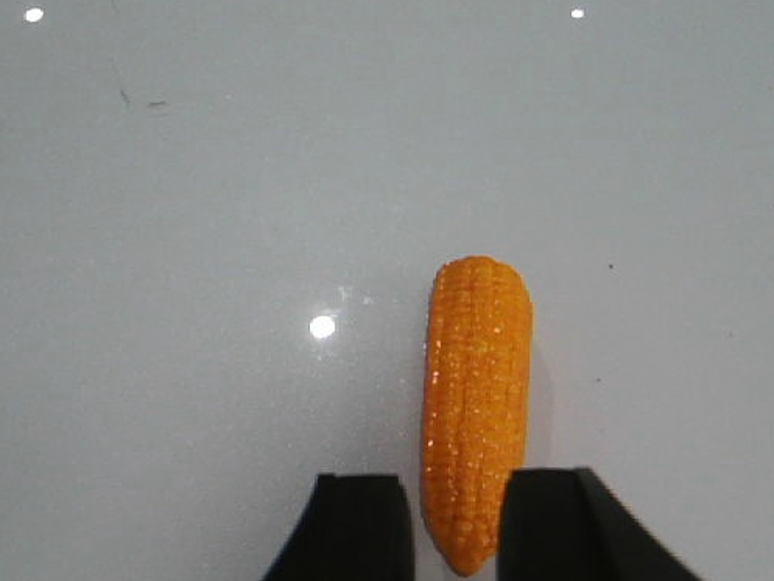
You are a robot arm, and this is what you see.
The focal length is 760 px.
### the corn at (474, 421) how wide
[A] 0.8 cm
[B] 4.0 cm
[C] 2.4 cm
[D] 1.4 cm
[B] 4.0 cm

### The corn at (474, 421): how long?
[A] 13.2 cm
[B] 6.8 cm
[A] 13.2 cm

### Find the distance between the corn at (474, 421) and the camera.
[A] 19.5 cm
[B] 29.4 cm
[B] 29.4 cm

